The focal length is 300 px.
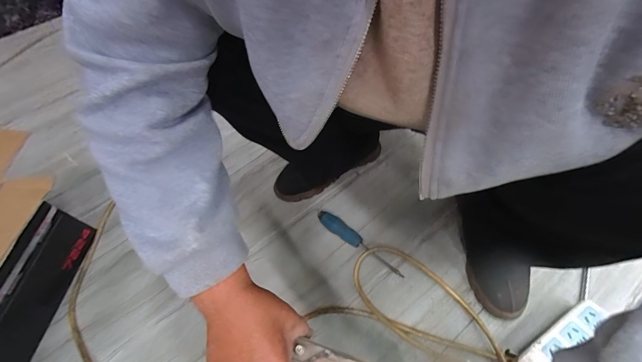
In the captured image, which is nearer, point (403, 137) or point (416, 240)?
point (416, 240)

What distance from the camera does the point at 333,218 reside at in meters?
0.568

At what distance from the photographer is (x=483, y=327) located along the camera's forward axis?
484mm

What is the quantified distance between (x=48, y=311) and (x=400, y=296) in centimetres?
62.6

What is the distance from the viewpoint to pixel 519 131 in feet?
0.544

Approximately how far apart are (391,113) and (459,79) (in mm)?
60

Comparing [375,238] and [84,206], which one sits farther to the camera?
[84,206]

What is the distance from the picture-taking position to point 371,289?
1.726 ft

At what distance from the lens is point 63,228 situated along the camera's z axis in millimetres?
552

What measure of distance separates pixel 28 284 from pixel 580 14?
73.6 cm

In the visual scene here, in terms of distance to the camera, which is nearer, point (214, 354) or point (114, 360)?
point (214, 354)

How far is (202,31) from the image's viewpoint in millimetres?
226

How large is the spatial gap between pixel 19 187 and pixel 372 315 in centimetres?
57.7

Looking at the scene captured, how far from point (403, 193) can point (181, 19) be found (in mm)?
510

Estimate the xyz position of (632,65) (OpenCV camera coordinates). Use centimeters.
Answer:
(14.0, -5.2, 13.5)

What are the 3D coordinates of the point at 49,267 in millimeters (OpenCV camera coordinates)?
(-479, 153, 530)

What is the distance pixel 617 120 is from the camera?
0.521ft

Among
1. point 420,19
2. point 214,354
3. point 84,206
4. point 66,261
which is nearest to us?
point 420,19

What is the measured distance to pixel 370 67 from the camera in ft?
0.734

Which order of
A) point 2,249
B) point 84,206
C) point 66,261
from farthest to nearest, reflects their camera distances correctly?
point 84,206, point 66,261, point 2,249

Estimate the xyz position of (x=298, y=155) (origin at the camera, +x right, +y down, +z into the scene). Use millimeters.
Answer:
(-49, -56, 670)

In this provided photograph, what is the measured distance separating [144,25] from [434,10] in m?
0.188

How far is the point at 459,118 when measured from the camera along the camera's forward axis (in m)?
0.191
